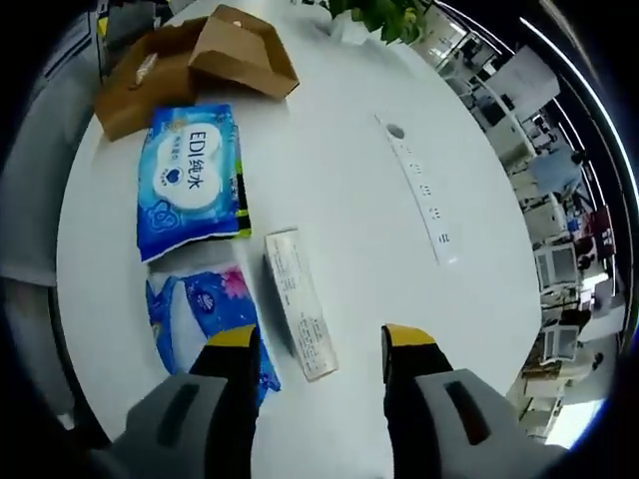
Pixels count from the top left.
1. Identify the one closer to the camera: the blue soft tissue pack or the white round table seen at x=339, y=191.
blue soft tissue pack
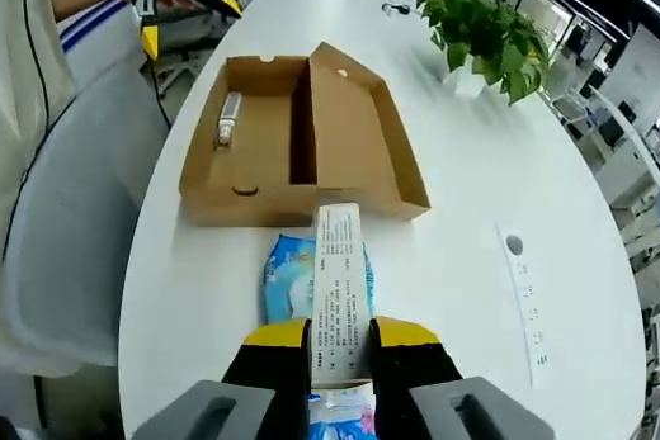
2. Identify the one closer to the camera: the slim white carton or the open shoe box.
slim white carton
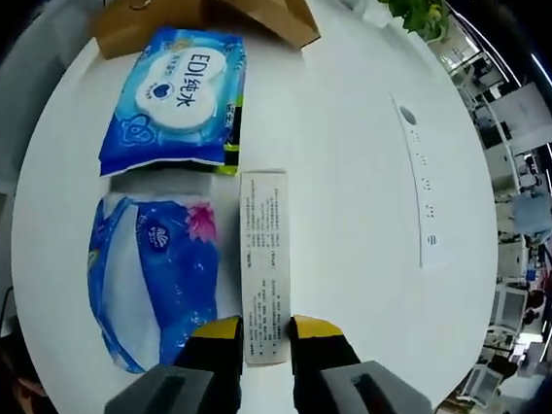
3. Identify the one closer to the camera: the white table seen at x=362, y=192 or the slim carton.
slim carton
